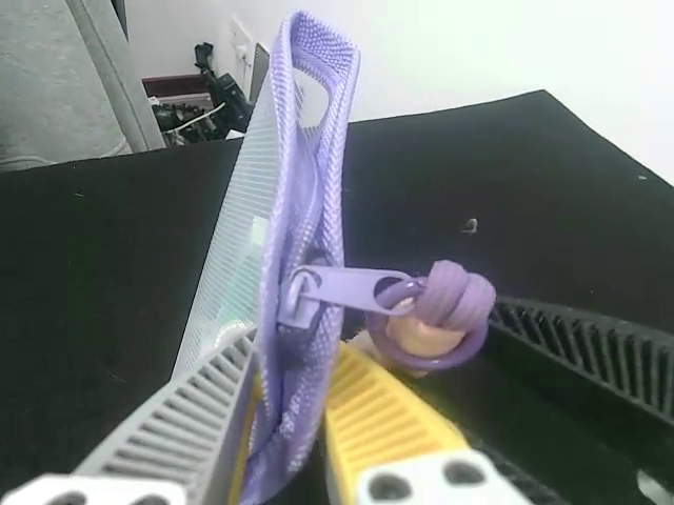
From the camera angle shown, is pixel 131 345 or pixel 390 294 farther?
pixel 131 345

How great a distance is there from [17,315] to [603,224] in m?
0.44

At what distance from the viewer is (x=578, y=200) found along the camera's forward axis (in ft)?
1.37

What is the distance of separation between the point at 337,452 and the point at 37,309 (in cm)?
27.9

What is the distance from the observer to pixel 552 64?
1.594 feet

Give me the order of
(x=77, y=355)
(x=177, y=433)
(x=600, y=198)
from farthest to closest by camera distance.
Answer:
1. (x=600, y=198)
2. (x=77, y=355)
3. (x=177, y=433)

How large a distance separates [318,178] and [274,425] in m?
0.06

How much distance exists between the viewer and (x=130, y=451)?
0.269 ft

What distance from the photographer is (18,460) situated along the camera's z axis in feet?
0.79

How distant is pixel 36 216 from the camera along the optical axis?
1.128ft

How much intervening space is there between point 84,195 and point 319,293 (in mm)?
318

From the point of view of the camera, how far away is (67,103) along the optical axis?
443 mm

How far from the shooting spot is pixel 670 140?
41.9 centimetres

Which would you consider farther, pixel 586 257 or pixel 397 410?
pixel 586 257

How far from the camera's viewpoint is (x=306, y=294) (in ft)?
0.35

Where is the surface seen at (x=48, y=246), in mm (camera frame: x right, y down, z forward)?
(-189, 0, 329)

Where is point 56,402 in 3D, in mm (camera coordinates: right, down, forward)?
(-148, 86, 264)

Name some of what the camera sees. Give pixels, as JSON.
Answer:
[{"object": "pink charm", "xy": [442, 306]}]
